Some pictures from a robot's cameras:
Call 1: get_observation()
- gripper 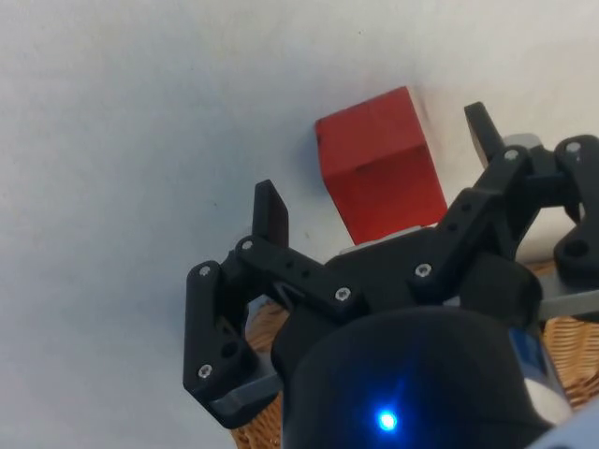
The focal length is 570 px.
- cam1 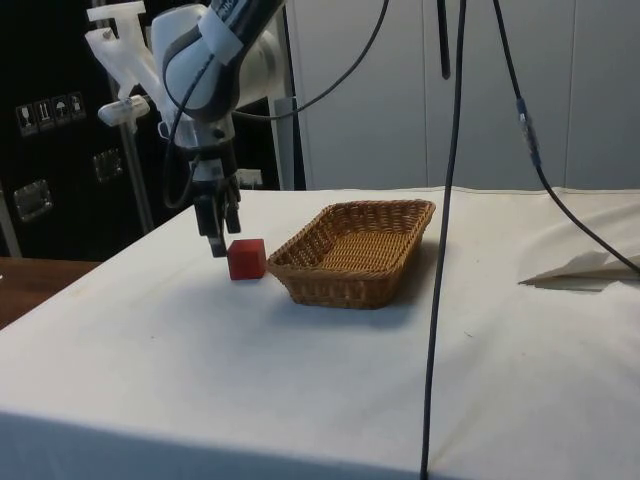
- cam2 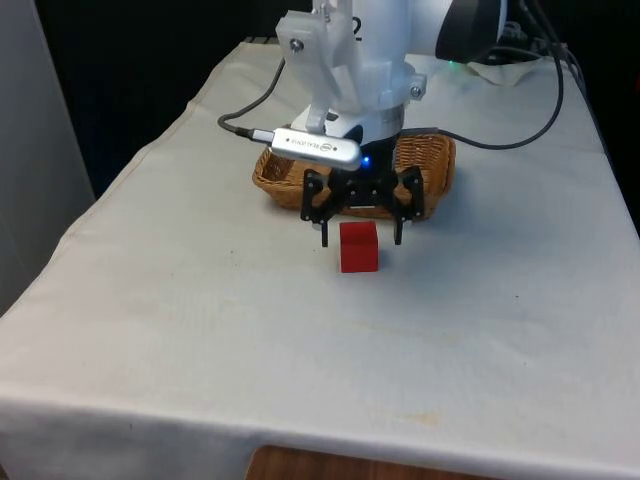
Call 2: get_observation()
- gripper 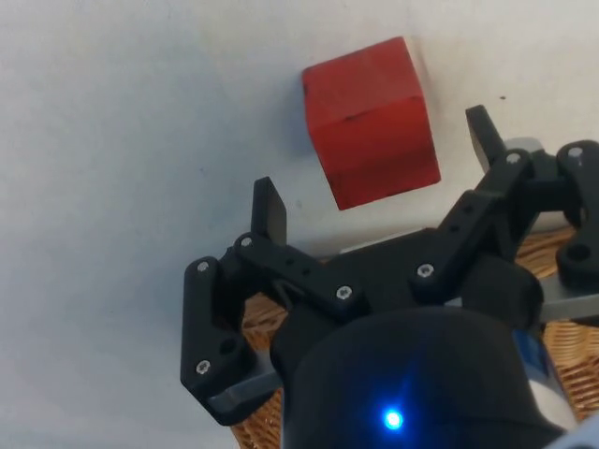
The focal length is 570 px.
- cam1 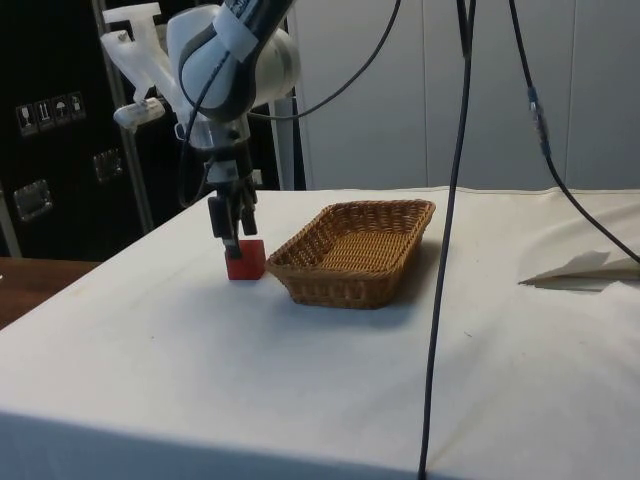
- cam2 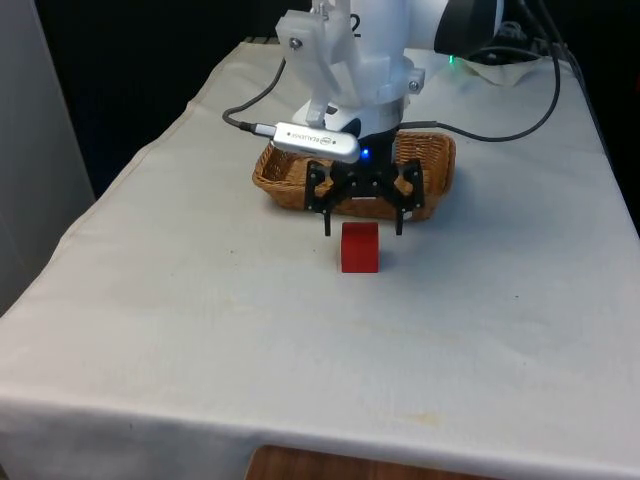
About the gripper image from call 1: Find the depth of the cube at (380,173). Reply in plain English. The camera is 253mm from the cube at (380,173).
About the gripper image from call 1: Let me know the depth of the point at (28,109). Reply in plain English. It's roughly 279mm from the lens.
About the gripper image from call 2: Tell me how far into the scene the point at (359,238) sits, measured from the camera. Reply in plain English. Estimated at 347mm.
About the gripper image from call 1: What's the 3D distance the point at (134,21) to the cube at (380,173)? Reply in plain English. Around 128mm, point to point.
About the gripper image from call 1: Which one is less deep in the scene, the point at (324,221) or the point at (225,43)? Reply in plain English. The point at (225,43) is closer to the camera.
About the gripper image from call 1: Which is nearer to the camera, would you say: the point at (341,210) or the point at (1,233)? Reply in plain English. Closer: the point at (341,210)
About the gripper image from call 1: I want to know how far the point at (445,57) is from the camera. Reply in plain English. It's 271mm away.
